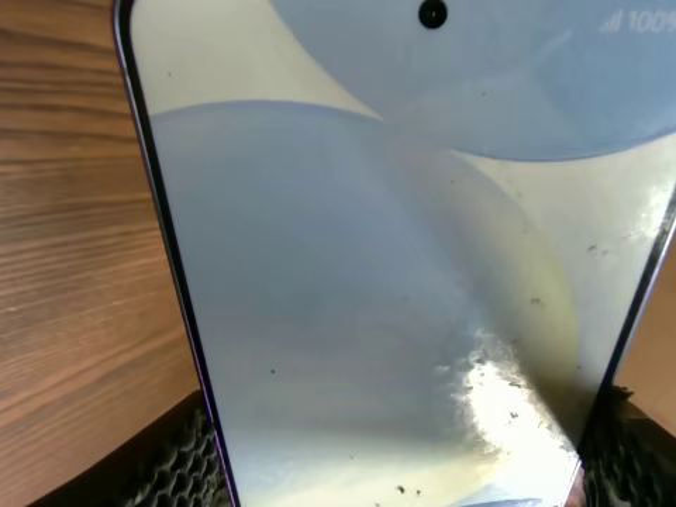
At what distance from the camera does the surface at (564, 299) appear? Round it.
~0.07 metres

How far is the surface at (378, 134) from me, looking through this camera? Round it.
~0.06 metres

The surface at (413, 164) — depth? Round it.
~0.06 metres

Say which is nearer to the lens: the surface at (349, 382) or the surface at (221, 90).
the surface at (221, 90)

If I'm looking through this camera, how far away is the surface at (656, 35)? Round it.
~0.05 metres

distance from camera to the surface at (637, 186)? Round it.
~0.06 metres

